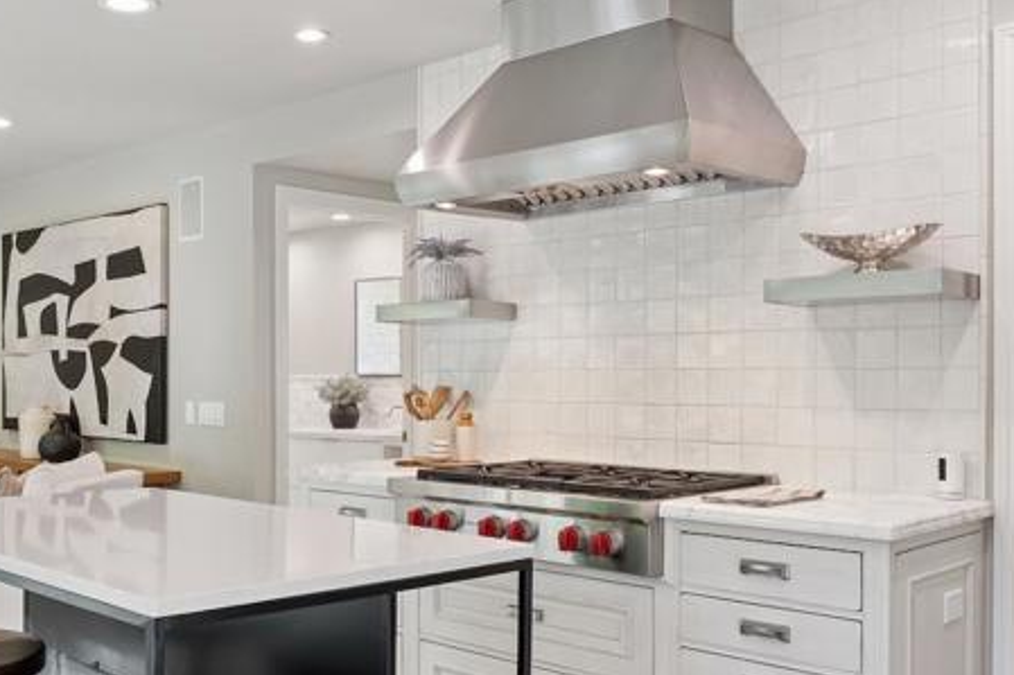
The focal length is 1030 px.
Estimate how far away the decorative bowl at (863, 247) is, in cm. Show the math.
Endpoints: (802, 238), (941, 226)
Real size ≈ 37.3 cm
Size in the image = √((941 − 802)² + (238 − 226)²) = 140 px
Depth = focal length × real size ÷ size in the image = 1030 × 37.3 ÷ 140 = 274.4 cm
